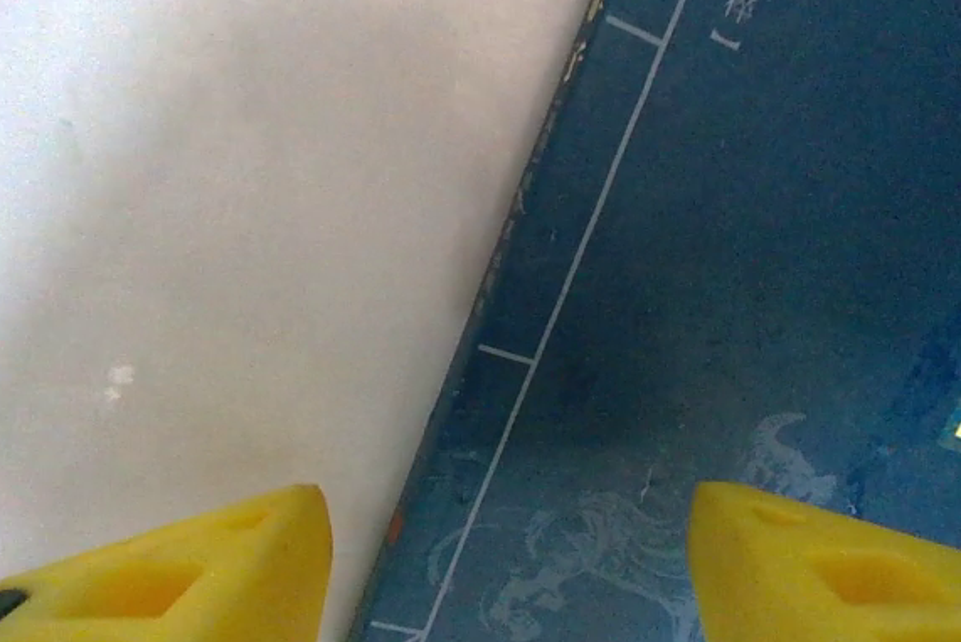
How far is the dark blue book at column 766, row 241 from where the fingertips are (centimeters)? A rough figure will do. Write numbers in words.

five centimetres

